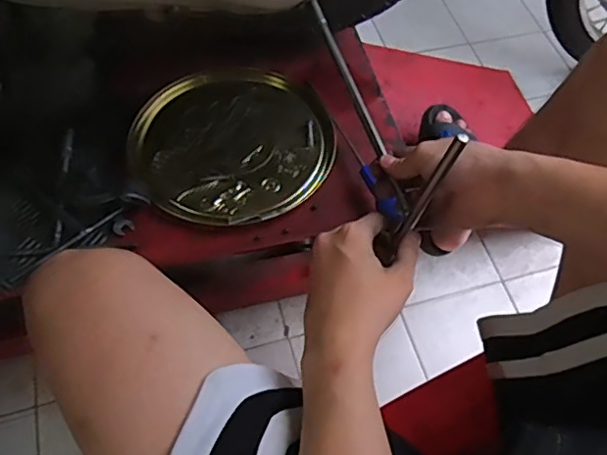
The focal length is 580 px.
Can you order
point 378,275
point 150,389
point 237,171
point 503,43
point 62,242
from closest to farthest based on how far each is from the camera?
point 150,389, point 378,275, point 62,242, point 237,171, point 503,43

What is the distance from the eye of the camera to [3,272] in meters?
0.673

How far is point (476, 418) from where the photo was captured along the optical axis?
0.514m

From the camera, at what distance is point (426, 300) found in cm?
101.1

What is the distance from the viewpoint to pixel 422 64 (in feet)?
3.805

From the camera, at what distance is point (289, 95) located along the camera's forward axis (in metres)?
0.811

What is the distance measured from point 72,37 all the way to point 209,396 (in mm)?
671

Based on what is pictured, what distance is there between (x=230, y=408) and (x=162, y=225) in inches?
14.20

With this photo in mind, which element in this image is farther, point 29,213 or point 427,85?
point 427,85

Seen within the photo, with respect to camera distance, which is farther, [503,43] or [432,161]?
[503,43]

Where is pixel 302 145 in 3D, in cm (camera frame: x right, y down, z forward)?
(-0.1, -10.9, 76.8)

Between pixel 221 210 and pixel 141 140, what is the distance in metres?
0.152

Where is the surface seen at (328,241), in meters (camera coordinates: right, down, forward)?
(0.020, 0.011, 0.445)

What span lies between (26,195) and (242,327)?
1.329ft

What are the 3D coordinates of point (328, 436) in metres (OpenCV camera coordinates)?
(0.015, 0.126, 0.346)

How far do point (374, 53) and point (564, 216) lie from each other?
0.802 m

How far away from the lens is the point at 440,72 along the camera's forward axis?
46.01 inches

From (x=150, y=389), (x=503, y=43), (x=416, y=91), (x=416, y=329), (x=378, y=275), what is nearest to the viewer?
(x=150, y=389)

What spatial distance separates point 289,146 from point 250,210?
11.3 cm

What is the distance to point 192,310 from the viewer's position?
44.3 cm

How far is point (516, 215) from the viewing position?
0.418 m

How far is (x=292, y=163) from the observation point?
0.753 metres

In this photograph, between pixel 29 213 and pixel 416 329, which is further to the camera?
pixel 416 329
